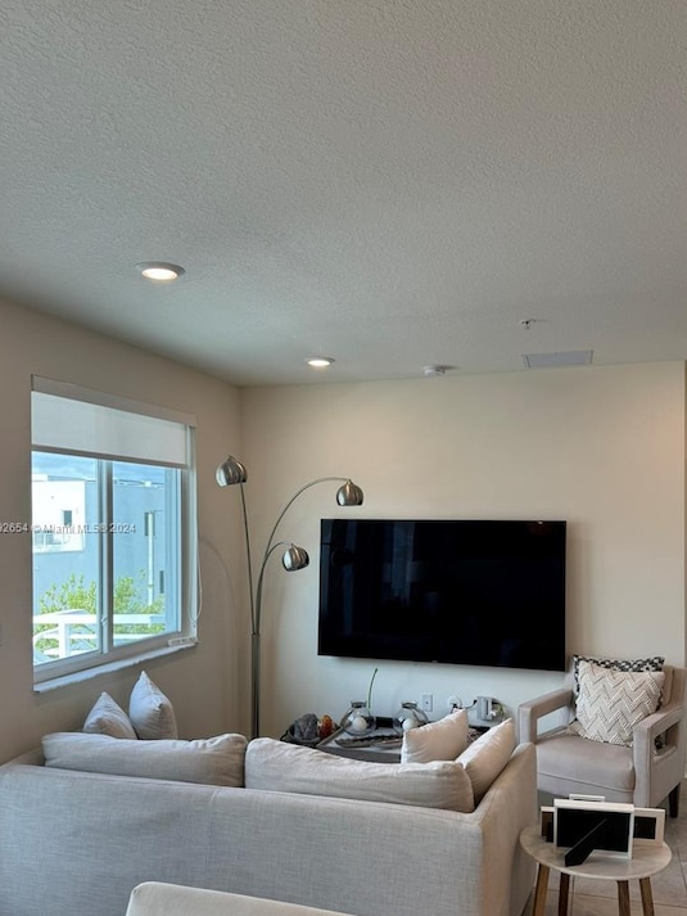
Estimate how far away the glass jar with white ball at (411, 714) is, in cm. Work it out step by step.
Edge pixels: (393, 719), (428, 719)
True size ≈ 21.9 cm
Size in the image = 428 - 393 = 35 px
Focal length ≈ 750 px
Depth = focal length × true size / size in the image = 750 × 21.9 / 35 = 469.3 cm
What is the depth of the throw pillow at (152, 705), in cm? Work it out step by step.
Edge pixels: (142, 671), (155, 740)
True size ≈ 33.6 cm
Size in the image = √((155 - 142)² + (740 - 671)²) = 70 px
Depth = focal length × true size / size in the image = 750 × 33.6 / 70 = 360.0 cm
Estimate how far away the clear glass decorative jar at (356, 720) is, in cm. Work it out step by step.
Edge pixels: (340, 721), (375, 721)
True size ≈ 21.2 cm
Size in the image = 375 - 340 = 35 px
Depth = focal length × true size / size in the image = 750 × 21.2 / 35 = 454.3 cm
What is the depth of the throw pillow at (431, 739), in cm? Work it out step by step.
Edge pixels: (402, 737), (468, 737)
True size ≈ 26.0 cm
Size in the image = 468 - 402 = 66 px
Depth = focal length × true size / size in the image = 750 × 26.0 / 66 = 295.5 cm
